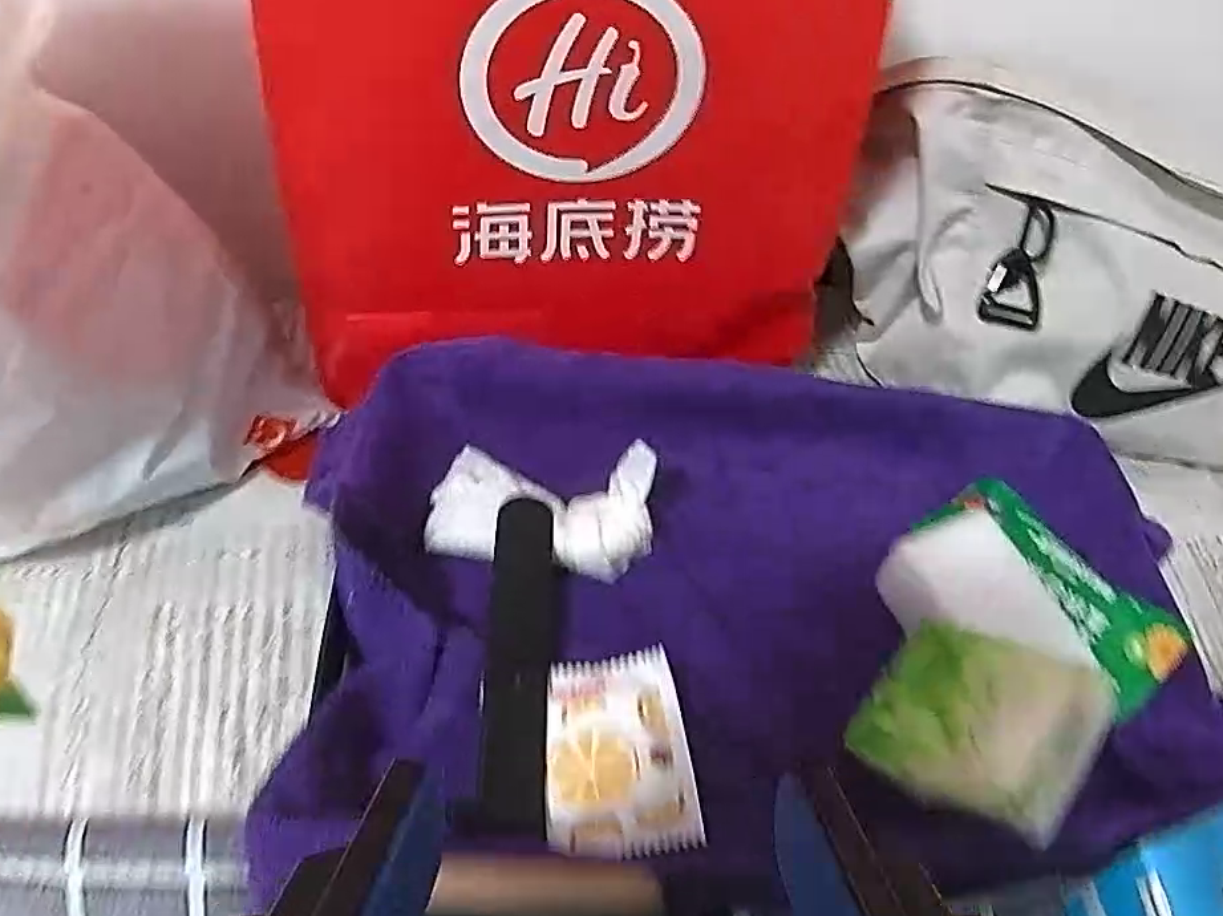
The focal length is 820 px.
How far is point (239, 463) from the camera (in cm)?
31.8
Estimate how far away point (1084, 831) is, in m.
0.220
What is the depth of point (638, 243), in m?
0.304
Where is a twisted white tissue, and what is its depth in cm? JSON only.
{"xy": [611, 523], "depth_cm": 29.3}
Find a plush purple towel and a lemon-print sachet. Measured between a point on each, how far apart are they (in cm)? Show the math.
Plush purple towel: at (757, 503), depth ≈ 33.4 cm
Lemon-print sachet: at (624, 756), depth ≈ 25.3 cm
Difference across the image ≈ 10.3 cm
Depth difference = 33.4 - 25.3 = 8.1 cm
Total distance = √(difference across the image² + depth difference²) = √(10.3² + 8.1²) = 13.1 cm
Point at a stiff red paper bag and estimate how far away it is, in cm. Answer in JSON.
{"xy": [578, 92], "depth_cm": 24.9}
